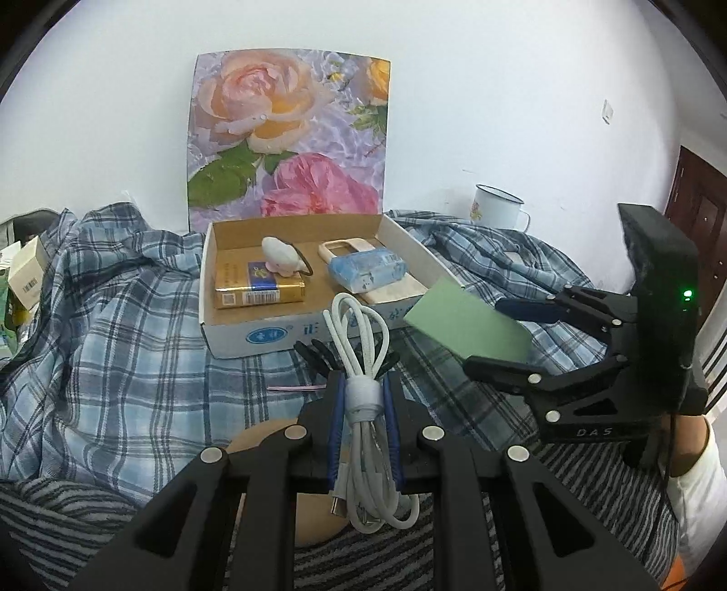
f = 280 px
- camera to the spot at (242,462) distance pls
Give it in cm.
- It's roughly 6.8 cm from the lens.
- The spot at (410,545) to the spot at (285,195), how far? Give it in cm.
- I get 40.7 cm.
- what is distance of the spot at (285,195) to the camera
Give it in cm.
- The depth is 36.3 cm.
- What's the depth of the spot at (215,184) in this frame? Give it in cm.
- Depth: 31.9 cm.
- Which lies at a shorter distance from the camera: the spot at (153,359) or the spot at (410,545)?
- The closer one is the spot at (410,545).
